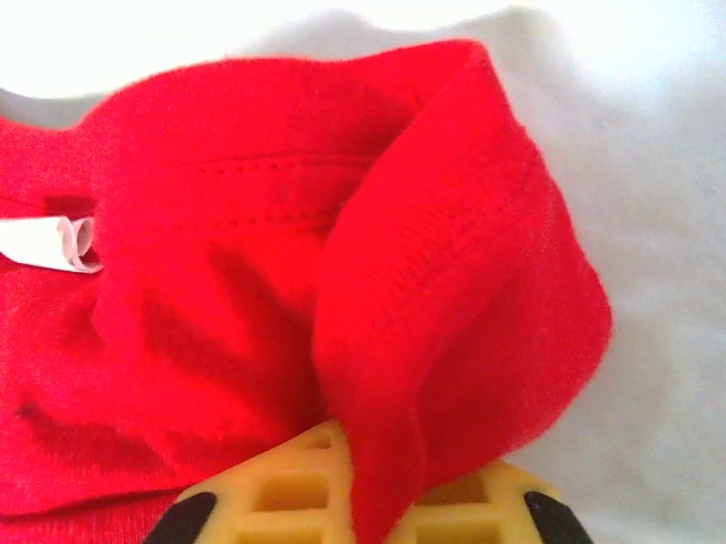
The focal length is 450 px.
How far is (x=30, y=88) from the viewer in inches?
4.52

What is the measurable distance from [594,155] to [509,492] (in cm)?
6.1

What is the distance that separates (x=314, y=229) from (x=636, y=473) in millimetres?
79

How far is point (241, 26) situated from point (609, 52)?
0.076 meters

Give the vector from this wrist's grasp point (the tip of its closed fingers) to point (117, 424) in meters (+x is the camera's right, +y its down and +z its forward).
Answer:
(-0.053, -0.004, 0.002)

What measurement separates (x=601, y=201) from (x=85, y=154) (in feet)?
0.341

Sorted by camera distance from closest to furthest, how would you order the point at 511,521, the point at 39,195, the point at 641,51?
the point at 511,521, the point at 641,51, the point at 39,195

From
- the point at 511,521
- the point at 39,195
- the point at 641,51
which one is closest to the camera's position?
the point at 511,521

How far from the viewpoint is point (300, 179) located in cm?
8.3

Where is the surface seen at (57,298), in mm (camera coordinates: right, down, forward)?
(-70, 5, 101)

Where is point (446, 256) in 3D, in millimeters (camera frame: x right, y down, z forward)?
(12, -3, 62)

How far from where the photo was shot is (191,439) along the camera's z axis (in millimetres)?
92

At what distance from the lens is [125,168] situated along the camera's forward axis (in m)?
0.087

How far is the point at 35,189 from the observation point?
0.326ft

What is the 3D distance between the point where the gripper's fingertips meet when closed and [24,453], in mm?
73

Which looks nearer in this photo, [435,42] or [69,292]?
[435,42]

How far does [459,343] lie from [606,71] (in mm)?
59

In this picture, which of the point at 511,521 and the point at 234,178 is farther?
the point at 234,178

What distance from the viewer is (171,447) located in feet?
0.302

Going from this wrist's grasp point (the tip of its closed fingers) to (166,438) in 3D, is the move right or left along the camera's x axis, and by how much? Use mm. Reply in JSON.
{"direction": "left", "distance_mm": 42}

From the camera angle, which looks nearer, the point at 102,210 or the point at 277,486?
the point at 277,486

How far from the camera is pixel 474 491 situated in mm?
66

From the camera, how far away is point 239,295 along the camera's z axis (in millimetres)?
87

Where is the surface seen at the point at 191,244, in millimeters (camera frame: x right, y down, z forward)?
(-33, -6, 86)

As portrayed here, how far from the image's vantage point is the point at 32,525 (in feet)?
0.320

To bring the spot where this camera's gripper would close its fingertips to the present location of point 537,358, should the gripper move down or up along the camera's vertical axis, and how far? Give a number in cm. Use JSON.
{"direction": "up", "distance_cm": 2.2}

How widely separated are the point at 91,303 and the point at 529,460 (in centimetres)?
10.1
